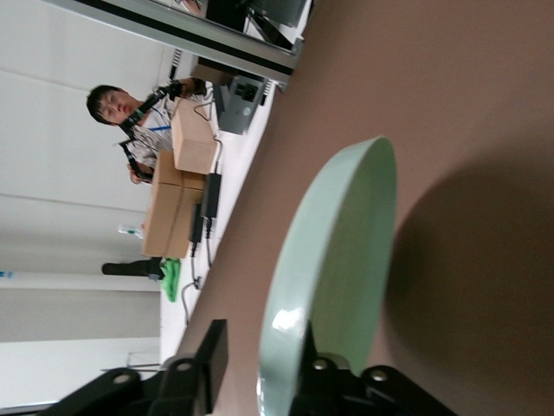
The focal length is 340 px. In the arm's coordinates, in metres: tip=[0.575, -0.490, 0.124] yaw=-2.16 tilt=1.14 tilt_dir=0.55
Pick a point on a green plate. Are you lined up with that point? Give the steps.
Green plate: at (325, 246)
Going straight down, the gripper lands at: (438, 329)
Offset right in the picture ≈ 0.052 m (measured in the arm's xy plane; from this camera angle, the point appears left of the landing spot)
Offset up in the picture ≈ 0.037 m
Picture right, in the arm's axes = (cos(yaw), sin(yaw)) = (cos(-2.16), sin(-2.16)) = (-0.556, -0.831)
Picture up, in the arm's axes = (-sin(yaw), cos(yaw)) = (0.831, -0.556)
Move = offset right × picture right + offset up × picture up = 0.052 × (-0.556, -0.831) + 0.037 × (0.831, -0.556) = (0.002, -0.064) m
New position = tip + move = (0.575, -0.490) + (0.002, -0.064) = (0.577, -0.554) m
Distance to move = √(0.002² + (-0.064)²) = 0.064 m
Lined up (within 0.02 m)? 0.064 ≥ 0.02, so no
